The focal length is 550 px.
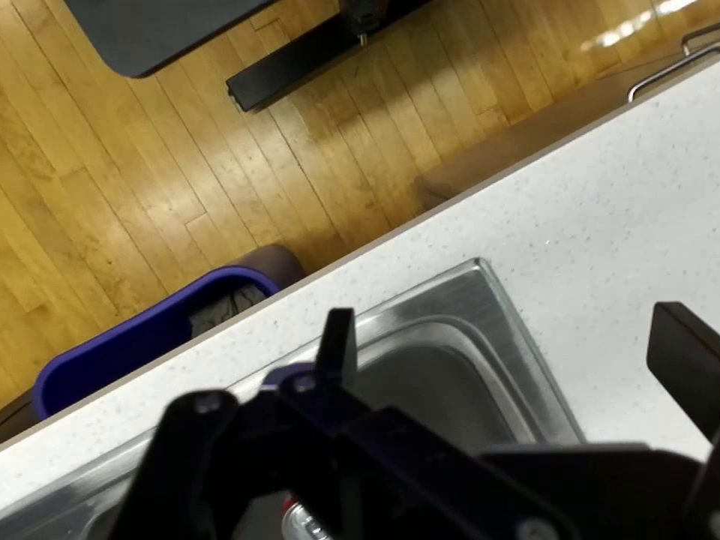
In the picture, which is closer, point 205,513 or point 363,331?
point 205,513

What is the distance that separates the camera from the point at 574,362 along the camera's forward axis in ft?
1.411

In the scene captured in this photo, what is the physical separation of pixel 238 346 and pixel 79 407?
0.130m

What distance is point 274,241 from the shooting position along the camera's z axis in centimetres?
128.4

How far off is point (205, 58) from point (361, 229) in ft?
1.624

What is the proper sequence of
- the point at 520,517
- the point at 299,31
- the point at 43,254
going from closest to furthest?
1. the point at 520,517
2. the point at 299,31
3. the point at 43,254

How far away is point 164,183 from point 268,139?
25.0 centimetres

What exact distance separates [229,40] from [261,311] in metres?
0.964

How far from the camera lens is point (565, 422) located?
1.427ft

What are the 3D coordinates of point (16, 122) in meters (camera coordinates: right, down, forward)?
(-0.730, -0.315, 1.232)

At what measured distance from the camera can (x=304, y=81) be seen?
1157 millimetres

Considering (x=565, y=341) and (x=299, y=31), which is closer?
(x=565, y=341)

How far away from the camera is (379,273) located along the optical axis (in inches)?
16.29

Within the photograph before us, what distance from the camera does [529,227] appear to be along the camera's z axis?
409 millimetres

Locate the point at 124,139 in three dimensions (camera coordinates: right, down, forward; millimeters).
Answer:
(-510, -284, 1239)

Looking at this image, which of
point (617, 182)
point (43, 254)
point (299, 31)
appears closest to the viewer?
point (617, 182)

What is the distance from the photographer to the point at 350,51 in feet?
3.709

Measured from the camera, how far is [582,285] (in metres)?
0.418

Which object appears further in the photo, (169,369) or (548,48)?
(548,48)

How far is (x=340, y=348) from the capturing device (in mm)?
133

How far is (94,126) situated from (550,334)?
1.143 meters

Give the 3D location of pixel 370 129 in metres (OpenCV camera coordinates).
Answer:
(0.025, -0.317, 1.241)

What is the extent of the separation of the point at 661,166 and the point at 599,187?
0.050 m
